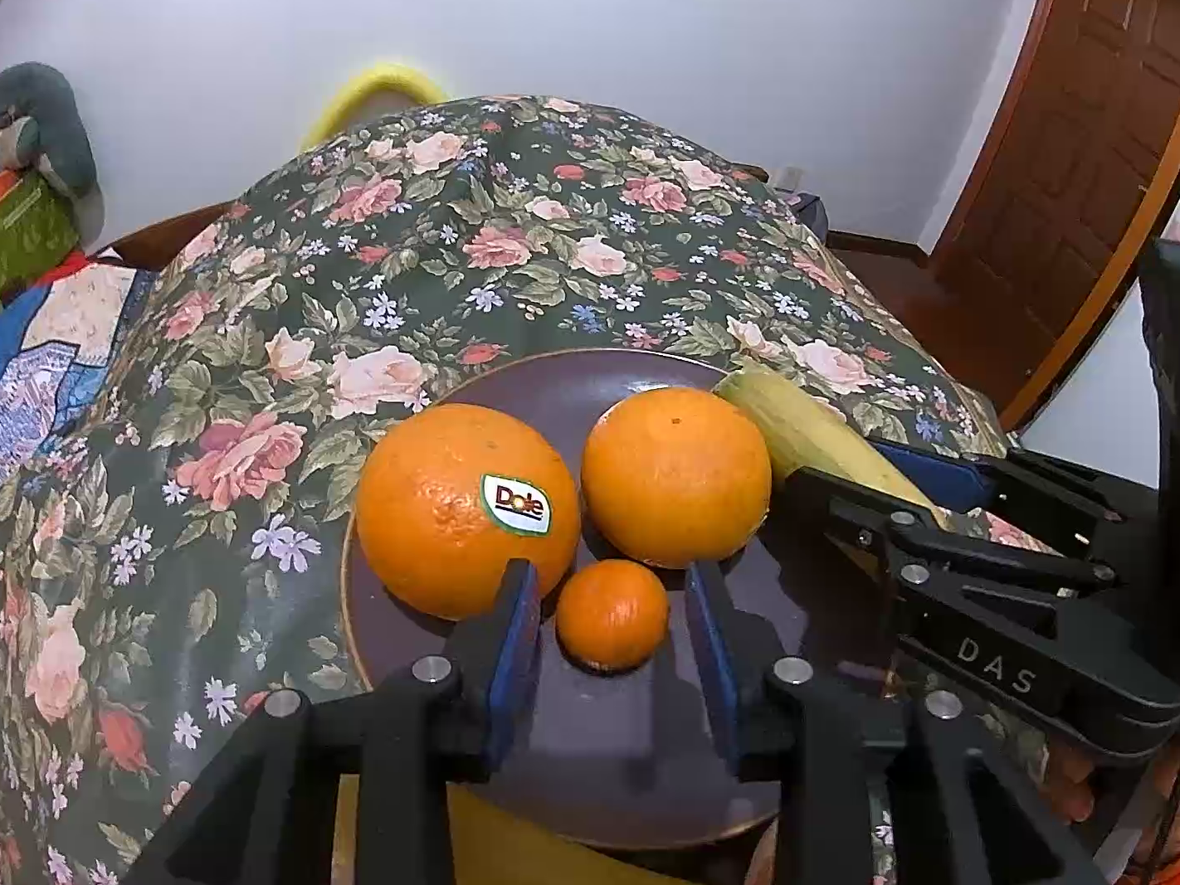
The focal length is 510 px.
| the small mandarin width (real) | 0.033 meters |
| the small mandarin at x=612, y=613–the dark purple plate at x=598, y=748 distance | 0.043 meters |
